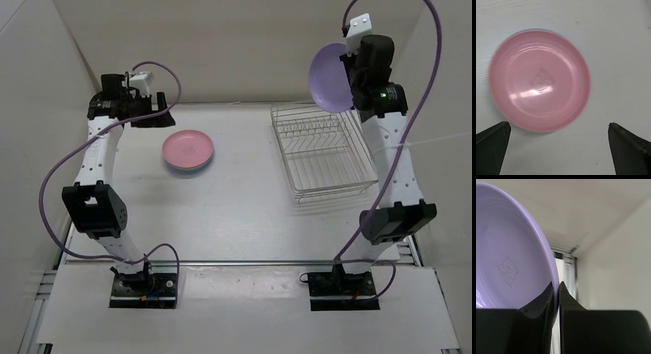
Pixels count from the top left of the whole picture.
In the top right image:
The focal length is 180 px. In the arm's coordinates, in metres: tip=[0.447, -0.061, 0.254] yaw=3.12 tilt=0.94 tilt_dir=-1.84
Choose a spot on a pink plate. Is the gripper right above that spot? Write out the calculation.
Pink plate: pixel (539, 79)
Spot straight below the gripper: (527, 116)
Gap right in the image ≈ 0.026 m
Gap up in the image ≈ 0.077 m
Image right, in the arm's axes = (cos(yaw), sin(yaw)) = (cos(3.12), sin(3.12)) = (-1.000, 0.022)
Image up, in the arm's axes = (-sin(yaw), cos(yaw)) = (-0.022, -1.000)
Move = gap right × image right + gap up × image up = 0.026 × (-1.000, 0.022) + 0.077 × (-0.022, -1.000) = (-0.028, -0.076) m
New position = tip + move = (0.447, -0.061) + (-0.028, -0.076) = (0.419, -0.137) m
Length of the move = √((-0.028)² + (-0.076)²) = 0.081 m
Lined up (within 0.02 m)? 0.081 ≥ 0.02, so no
